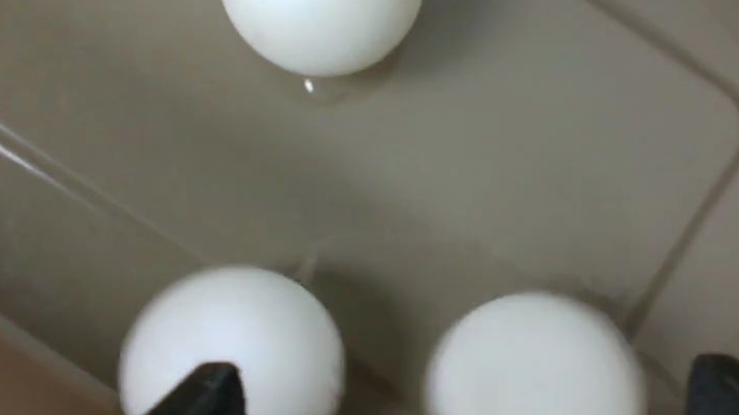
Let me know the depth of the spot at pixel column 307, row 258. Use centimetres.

20.1

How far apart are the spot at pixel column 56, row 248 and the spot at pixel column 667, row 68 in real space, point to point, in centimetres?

13.8

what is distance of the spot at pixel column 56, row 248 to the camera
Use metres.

0.198

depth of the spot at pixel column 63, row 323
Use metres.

0.196

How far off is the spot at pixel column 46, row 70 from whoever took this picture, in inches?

7.8

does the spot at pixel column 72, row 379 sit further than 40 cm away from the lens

Nope

